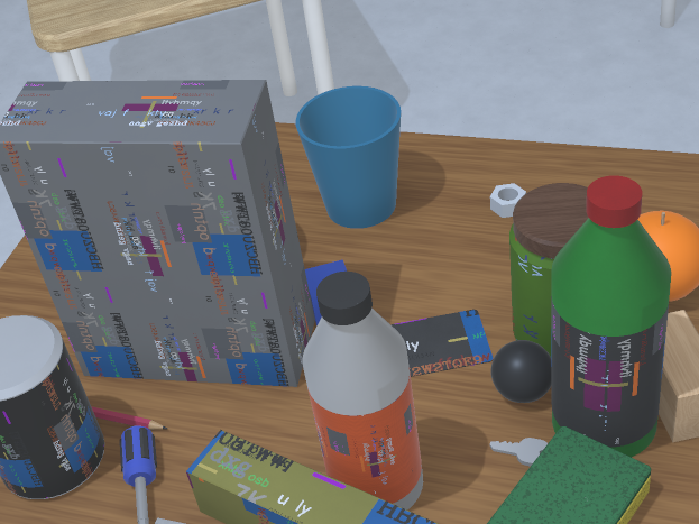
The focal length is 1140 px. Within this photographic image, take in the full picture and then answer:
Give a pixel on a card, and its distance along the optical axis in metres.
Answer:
(444, 342), 0.830 metres

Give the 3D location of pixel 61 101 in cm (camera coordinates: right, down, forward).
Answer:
(-18.5, -10.3, 72.7)

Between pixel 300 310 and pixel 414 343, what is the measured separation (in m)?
0.088

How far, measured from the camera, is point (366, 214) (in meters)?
0.925

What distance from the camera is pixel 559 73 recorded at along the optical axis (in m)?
2.196

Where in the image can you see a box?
(162,227)

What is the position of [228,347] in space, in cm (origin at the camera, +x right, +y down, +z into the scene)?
(-8.5, 6.0, 79.8)

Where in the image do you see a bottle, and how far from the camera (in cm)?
(609, 322), 65.1 cm

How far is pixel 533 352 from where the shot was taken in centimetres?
75.8

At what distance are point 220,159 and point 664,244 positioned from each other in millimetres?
322

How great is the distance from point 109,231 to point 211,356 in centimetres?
12.5

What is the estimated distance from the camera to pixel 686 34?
7.355ft

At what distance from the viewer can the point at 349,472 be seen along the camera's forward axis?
694 millimetres

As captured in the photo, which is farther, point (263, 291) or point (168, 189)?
point (263, 291)

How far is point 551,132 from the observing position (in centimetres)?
206.1

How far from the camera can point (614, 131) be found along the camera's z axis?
2.041m

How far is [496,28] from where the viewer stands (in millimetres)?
2342

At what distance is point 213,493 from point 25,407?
129mm

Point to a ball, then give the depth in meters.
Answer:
(522, 371), 0.752 meters
